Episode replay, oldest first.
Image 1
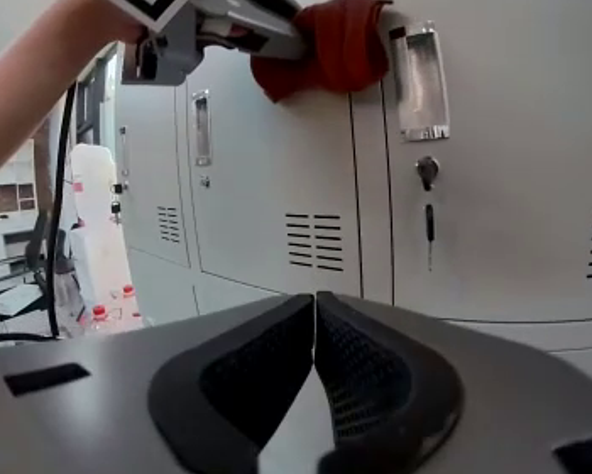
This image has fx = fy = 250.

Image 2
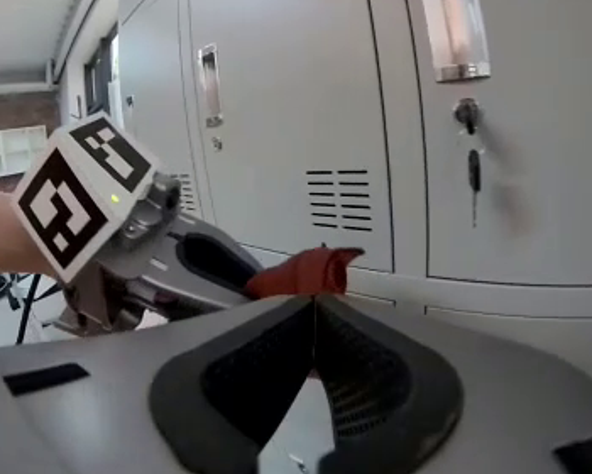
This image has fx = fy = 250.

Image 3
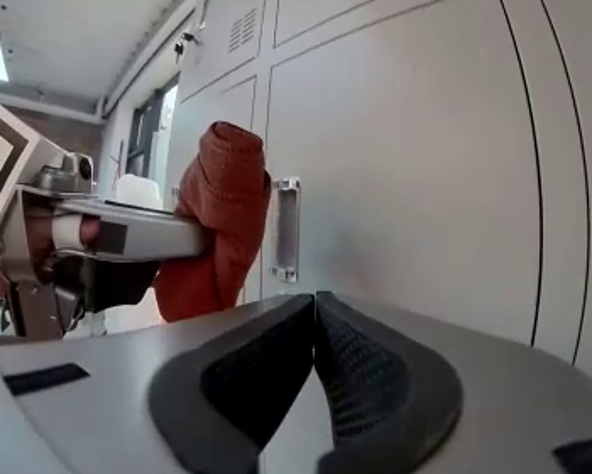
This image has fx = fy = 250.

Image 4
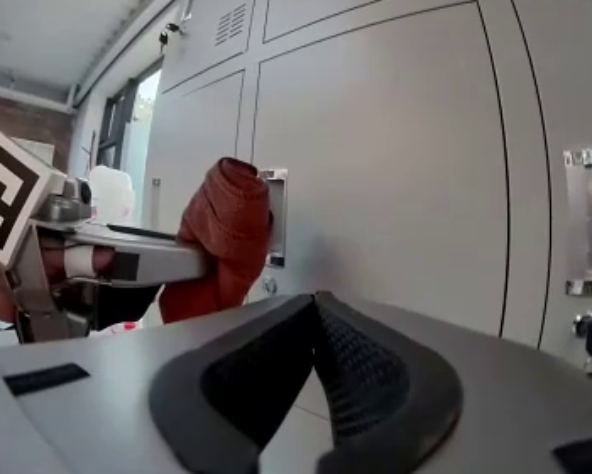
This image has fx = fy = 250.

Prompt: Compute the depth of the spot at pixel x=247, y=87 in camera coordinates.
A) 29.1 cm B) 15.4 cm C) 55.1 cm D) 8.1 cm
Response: A)

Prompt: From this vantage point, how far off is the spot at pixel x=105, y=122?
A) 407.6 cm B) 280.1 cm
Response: B)

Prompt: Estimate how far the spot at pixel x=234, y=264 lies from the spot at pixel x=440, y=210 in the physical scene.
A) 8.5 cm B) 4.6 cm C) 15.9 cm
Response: C)

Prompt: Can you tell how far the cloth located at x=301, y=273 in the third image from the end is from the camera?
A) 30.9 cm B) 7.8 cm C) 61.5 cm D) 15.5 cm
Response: D)

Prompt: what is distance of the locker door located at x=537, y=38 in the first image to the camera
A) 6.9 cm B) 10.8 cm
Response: B)

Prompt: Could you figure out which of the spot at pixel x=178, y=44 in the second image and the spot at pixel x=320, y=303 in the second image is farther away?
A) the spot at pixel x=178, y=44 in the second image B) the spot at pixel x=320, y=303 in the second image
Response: A)

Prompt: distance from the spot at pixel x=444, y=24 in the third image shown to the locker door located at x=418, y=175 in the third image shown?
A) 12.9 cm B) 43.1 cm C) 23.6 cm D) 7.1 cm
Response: A)

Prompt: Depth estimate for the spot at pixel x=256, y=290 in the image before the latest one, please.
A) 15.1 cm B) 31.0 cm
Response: B)

